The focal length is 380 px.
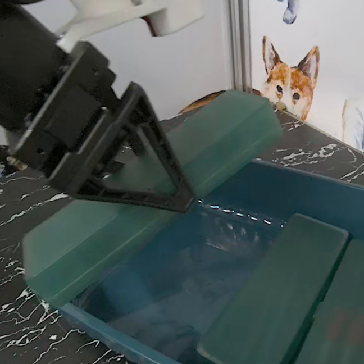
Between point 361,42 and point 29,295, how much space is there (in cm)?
53.8

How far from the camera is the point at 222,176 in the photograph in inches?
10.15

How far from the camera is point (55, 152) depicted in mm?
202

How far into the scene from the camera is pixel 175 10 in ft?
0.776

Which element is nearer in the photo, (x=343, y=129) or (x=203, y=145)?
(x=203, y=145)

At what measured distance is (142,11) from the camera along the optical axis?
0.231m

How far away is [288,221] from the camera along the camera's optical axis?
0.426 m

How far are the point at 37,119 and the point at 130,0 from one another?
0.281 ft

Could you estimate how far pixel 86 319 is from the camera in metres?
0.298

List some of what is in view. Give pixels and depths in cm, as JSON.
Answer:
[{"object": "dark green pencil case", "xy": [134, 222], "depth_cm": 24.5}]

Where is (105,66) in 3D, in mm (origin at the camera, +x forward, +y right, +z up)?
(202, -35, 50)

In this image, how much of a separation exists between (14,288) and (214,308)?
0.225 metres

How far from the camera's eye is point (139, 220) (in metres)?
0.245

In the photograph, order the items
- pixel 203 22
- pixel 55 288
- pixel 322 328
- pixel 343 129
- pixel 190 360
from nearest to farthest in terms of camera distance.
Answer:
1. pixel 55 288
2. pixel 322 328
3. pixel 190 360
4. pixel 343 129
5. pixel 203 22

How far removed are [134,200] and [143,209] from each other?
23 millimetres

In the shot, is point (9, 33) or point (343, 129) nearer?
point (9, 33)

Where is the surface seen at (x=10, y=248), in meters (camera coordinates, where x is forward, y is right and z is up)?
(0.500, -0.203, -0.080)

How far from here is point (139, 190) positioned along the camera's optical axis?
0.744 ft
